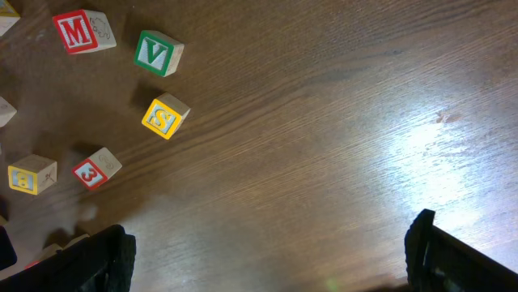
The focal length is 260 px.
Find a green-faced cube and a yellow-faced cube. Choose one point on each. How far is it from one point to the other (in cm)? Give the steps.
Green-faced cube: pixel (159, 49), depth ≈ 22.6 cm
Yellow-faced cube: pixel (167, 112), depth ≈ 24.8 cm
Offset in the image plane ≈ 5.1 cm
Depth offset = 24.8 - 22.6 = 2.2 cm
Total distance = sqrt(offset in the image plane^2 + depth offset^2) = sqrt(5.1^2 + 2.2^2) = 5.6 cm
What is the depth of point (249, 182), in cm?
31.1
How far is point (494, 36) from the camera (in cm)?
23.9
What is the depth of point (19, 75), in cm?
27.1
